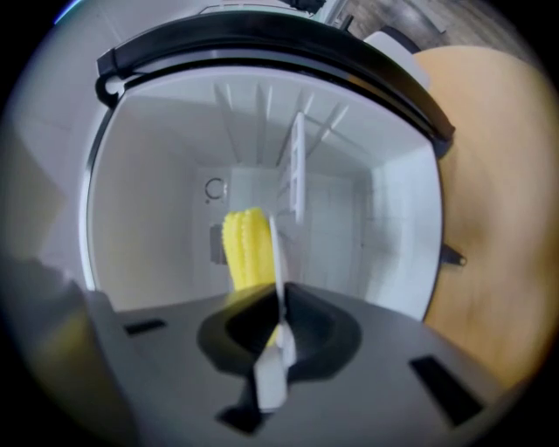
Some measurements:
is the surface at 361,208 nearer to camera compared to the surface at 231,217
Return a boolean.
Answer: False
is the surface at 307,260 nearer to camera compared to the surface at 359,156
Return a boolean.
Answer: False
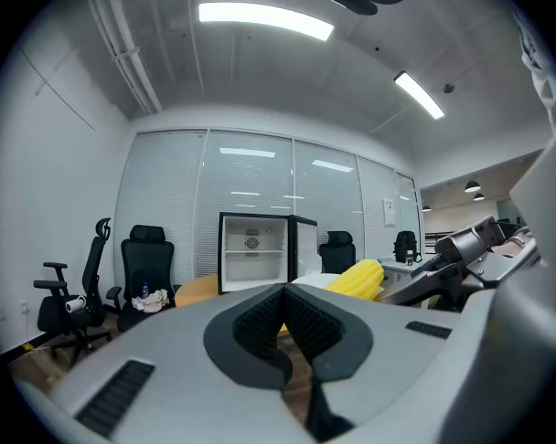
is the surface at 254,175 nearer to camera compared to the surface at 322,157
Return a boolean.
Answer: True
